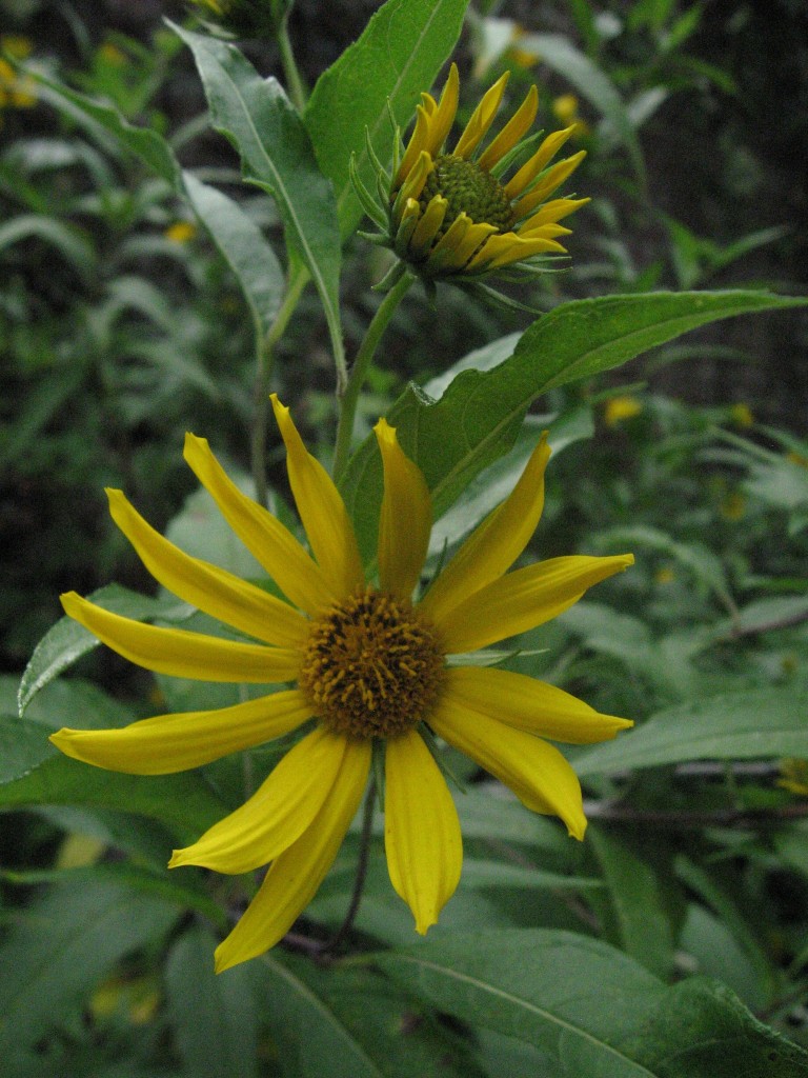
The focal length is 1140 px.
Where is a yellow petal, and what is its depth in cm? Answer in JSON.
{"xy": [186, 736], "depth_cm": 12.8}
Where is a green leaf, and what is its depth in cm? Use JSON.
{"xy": [276, 162], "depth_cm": 14.5}
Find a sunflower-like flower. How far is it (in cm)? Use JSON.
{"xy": [354, 681], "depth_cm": 14.1}
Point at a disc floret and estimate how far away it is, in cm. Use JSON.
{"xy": [371, 666], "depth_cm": 14.1}
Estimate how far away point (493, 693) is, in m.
0.135
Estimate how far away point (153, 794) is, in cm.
14.1
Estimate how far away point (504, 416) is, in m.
0.131
